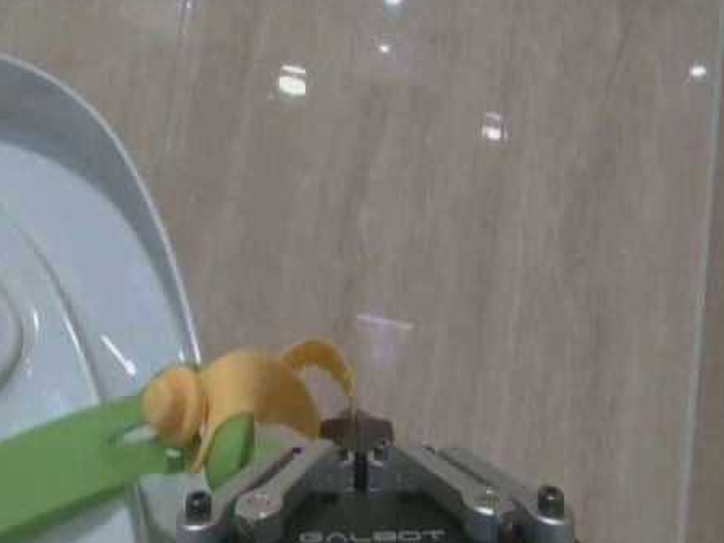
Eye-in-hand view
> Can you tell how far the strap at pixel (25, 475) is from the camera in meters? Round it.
0.14 m.
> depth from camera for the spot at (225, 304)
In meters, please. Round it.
0.45 m.
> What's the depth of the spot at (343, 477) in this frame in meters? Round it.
0.16 m.
